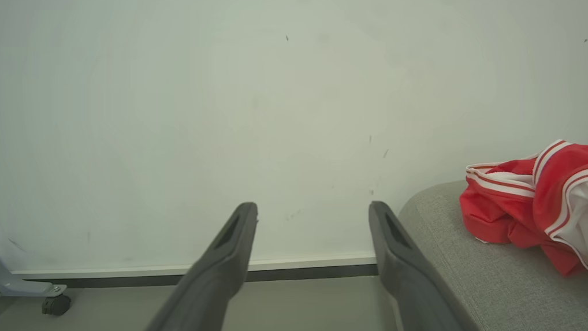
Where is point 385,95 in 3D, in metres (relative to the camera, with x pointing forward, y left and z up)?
(0.558, -0.181, 0.138)

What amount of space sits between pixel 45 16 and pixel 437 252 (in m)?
0.819

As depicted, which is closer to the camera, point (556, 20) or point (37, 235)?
point (556, 20)

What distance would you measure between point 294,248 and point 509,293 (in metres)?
0.524

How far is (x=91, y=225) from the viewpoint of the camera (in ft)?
2.491

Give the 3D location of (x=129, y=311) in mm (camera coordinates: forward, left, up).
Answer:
(728, 441, -388)

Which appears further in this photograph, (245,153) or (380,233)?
(245,153)

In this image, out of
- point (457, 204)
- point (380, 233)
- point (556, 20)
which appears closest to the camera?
point (380, 233)

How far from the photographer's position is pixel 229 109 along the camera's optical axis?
61.1 centimetres

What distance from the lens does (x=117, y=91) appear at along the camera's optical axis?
628mm

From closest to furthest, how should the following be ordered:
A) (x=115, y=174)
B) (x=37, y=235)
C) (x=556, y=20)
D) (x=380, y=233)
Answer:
(x=380, y=233) → (x=556, y=20) → (x=115, y=174) → (x=37, y=235)

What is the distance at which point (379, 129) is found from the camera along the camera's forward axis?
581mm

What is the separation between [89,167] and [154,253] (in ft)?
0.867

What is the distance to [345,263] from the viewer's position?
686 millimetres

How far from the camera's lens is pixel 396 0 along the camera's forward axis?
50.4cm

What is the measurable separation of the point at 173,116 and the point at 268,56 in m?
0.240

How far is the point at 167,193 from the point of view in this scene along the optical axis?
0.698 m

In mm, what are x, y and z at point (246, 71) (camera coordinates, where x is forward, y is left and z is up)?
(582, 90, 180)

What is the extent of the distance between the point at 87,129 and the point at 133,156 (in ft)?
0.363

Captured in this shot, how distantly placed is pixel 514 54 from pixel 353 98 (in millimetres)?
310

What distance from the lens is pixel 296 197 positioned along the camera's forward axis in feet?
2.157

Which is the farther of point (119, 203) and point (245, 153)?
point (119, 203)

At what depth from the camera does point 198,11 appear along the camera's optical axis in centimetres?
55.8
